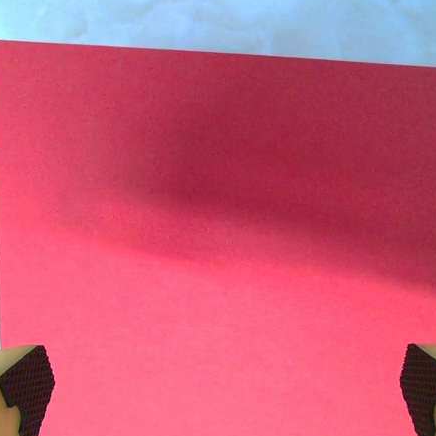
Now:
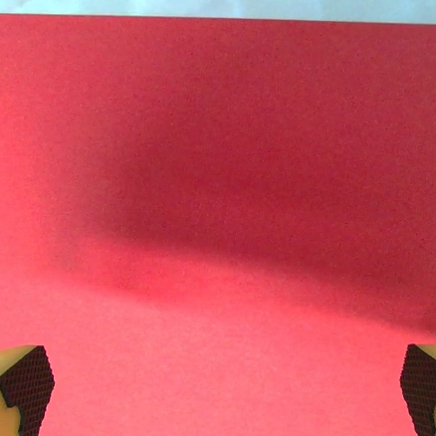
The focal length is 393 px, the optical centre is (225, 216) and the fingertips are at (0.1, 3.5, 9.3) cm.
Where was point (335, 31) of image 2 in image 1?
[349, 68]
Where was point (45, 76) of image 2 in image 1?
[94, 95]
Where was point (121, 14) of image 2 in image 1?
[165, 47]
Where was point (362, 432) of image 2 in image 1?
[366, 420]
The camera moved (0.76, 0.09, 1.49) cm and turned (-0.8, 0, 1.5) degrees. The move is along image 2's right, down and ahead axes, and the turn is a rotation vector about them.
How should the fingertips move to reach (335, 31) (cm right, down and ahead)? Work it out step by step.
Same point in image 1: (349, 68)
Lens distortion: small
With the camera's turn undone = (349, 68) rotated by (0.8, 0, -1.5) degrees = (346, 58)
Disparity in y = 58 - 31 = 27 px
Pixels from centre = 58 - 216 = -158 px
Depth = (focal length * move down - pixels from centre * move ahead) / disparity = (393 * 0.09 - (-158) * 1.49) / 27 = (35.37 - (-235.42)) / 27 = 270.79 / 27 = 10.0 cm
Right of the camera = (x - centre x) * depth / focal length = (335 - 225) * 10.0 / 393 = 2.8 cm
Down from the camera = (y - centre y) * depth / focal length = (31 - 216) * 10.0 / 393 = -4.7 cm
Offset = (right, down, depth) - fingertips = (2.8, -4.7, 10.0) - (0.1, 3.5, 9.3) = (2.7, -8.2, 0.7) cm
Would the fingertips close on that exact spot? no
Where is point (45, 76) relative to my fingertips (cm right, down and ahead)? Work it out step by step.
Same point in image 1: (94, 95)
Lens distortion: small
With the camera's turn undone = (94, 95) rotated by (0.8, 0, -1.5) degrees = (90, 92)
Disparity in x = 90 - 45 = 45 px
Pixels from centre = 90 - 225 = -135 px
Depth = (focal length * move right - pixels from centre * move ahead) / disparity = (393 * 0.76 - (-135) * 1.49) / 45 = (298.68 - (-201.15)) / 45 = 499.83 / 45 = 11.1 cm
Right of the camera = (x - centre x) * depth / focal length = (45 - 225) * 11.1 / 393 = -5.1 cm
Down from the camera = (y - centre y) * depth / focal length = (76 - 216) * 11.1 / 393 = -4.0 cm
Offset = (right, down, depth) - fingertips = (-5.1, -4.0, 11.1) - (0.1, 3.5, 9.3) = (-5.2, -7.5, 1.8) cm
Would the fingertips close on that exact spot? no
